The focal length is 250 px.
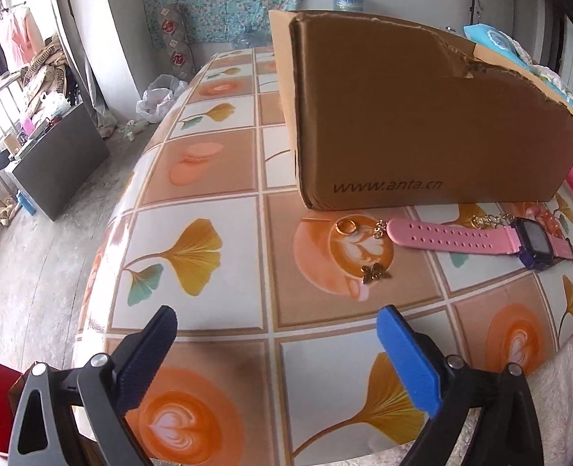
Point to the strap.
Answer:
[449,239]

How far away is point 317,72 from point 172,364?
0.474 feet

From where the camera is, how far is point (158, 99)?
121.4cm

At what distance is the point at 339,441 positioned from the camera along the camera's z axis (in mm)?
77

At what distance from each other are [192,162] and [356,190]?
13.6cm

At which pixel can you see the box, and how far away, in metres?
(414, 124), 0.101 metres

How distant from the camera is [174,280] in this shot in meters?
0.13

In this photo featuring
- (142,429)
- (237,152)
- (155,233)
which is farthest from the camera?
(237,152)

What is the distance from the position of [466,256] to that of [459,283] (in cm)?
2.2

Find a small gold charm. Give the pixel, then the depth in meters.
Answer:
[379,229], 0.143 meters

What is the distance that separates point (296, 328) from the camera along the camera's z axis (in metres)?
0.11

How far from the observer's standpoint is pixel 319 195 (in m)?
0.14

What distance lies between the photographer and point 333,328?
10.9 cm

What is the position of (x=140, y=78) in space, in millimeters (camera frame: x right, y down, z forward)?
(-919, -1015, 1168)

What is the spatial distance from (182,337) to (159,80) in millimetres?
1784

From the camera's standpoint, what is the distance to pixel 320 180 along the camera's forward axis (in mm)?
130

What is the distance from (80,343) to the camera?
105 millimetres

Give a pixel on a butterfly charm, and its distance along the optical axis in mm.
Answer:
(375, 273), 126 mm

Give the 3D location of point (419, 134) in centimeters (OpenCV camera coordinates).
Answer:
(6.8, -5.0, 10.5)

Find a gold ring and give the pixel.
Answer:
(345, 227)

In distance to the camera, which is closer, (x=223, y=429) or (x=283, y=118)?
(x=223, y=429)

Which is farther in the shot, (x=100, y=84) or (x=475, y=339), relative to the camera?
(x=100, y=84)
